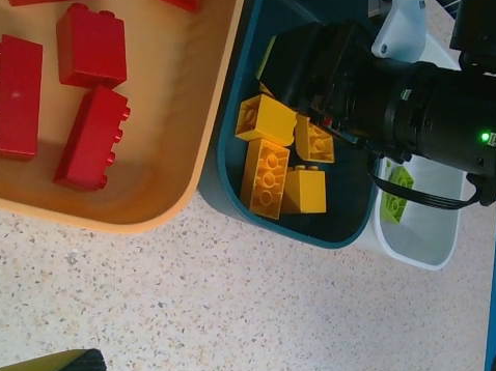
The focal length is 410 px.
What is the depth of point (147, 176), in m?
0.29
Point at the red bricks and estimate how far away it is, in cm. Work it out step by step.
Pixel: (89, 137)
Opposite edges: (77, 188), (111, 89)
Size in the image = √((111 - 77)² + (188 - 89)²) = 105 px
True size ≈ 6.5 cm
Distance from the camera = focal length × true size / size in the image = 410 × 6.5 / 105 = 25.4 cm
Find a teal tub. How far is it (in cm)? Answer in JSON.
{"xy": [343, 209], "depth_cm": 37.5}
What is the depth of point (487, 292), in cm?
67.2
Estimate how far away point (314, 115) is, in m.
0.28
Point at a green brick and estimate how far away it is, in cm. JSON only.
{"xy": [395, 206], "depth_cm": 47.7}
